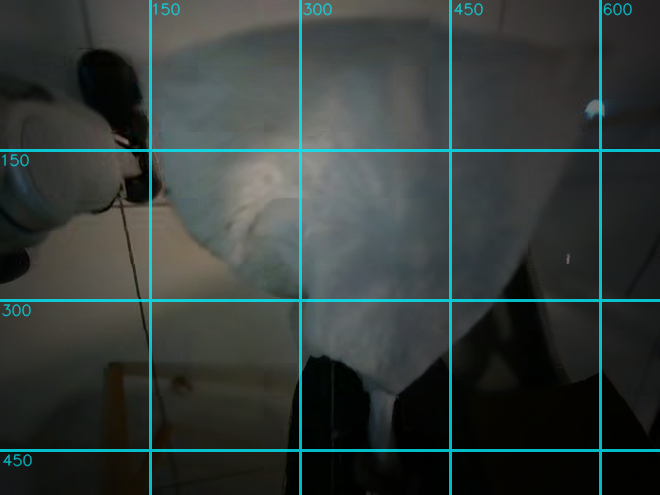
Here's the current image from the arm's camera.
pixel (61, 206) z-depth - 28 centimetres
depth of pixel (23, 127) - 25 centimetres
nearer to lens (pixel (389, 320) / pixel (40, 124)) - pixel (389, 320)
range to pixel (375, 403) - 7 centimetres
